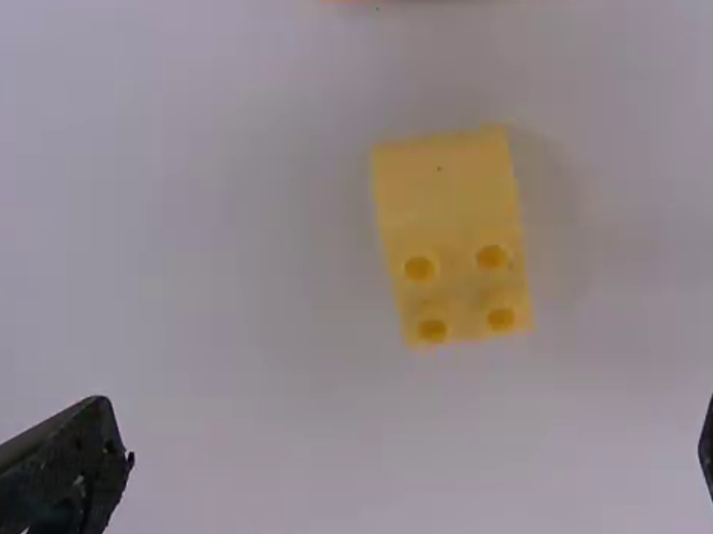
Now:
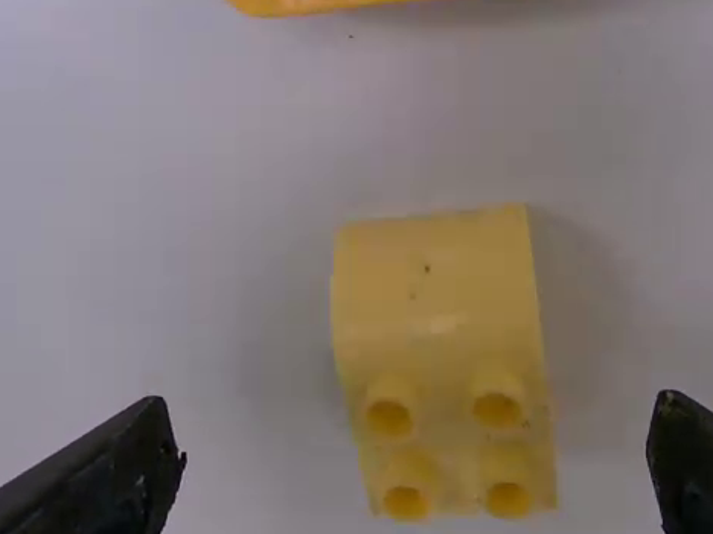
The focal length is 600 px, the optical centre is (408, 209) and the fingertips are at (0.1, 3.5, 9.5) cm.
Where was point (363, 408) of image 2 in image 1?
[401, 264]
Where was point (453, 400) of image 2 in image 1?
[462, 254]
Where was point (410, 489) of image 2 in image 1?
[436, 320]
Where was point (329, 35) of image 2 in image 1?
[364, 12]
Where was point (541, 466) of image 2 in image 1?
[522, 294]
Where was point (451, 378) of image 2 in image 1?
[460, 241]
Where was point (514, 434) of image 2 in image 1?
[503, 273]
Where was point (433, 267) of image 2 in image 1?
[443, 167]
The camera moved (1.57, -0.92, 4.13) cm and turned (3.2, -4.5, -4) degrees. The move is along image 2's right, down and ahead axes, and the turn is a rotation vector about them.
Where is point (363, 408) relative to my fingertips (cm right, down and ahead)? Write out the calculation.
Match in image 1: (401, 264)
Lens distortion: small
Corrected for the turn = (401, 264) rotated by (-3.2, 4.5, 4) degrees = (443, 299)
Parallax in y = 299 − 408 = -109 px
Pixels from centre = 299 − 209 = 90 px
Depth = (focal length × move down − pixels from centre × move ahead) / parallax = (600 × (-0.92) − 90 × 4.13) / (-109) = (-552 − 371.7) / (-109) = -923.7 / (-109) = 8.5 cm
Right of the camera = (x − centre x) × depth / focal length = (363 − 408) × 8.5 / 600 = -0.6 cm
Down from the camera = (y − centre y) × depth / focal length = (408 − 209) × 8.5 / 600 = 2.8 cm
From the fingertips = (right, down, depth) − fingertips = (-0.6, 2.8, 8.5) − (0.1, 3.5, 9.5) = (-0.7, -0.7, -1.0) cm
Between the fingers? maybe
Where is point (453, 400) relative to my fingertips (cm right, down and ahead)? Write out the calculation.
Match in image 1: (462, 254)
Lens distortion: small
Corrected for the turn = (462, 254) rotated by (-3.2, 4.5, 4) degrees = (506, 294)
Parallax in y = 294 − 400 = -106 px
Pixels from centre = 294 − 209 = 85 px
Depth = (focal length × move down − pixels from centre × move ahead) / parallax = (600 × (-0.92) − 85 × 4.13) / (-106) = (-552 − 351.05) / (-106) = -903.05 / (-106) = 8.5 cm
Right of the camera = (x − centre x) × depth / focal length = (453 − 408) × 8.5 / 600 = 0.6 cm
Down from the camera = (y − centre y) × depth / focal length = (400 − 209) × 8.5 / 600 = 2.7 cm
From the fingertips = (right, down, depth) − fingertips = (0.6, 2.7, 8.5) − (0.1, 3.5, 9.5) = (0.5, -0.8, -1.0) cm
Between the fingers? maybe
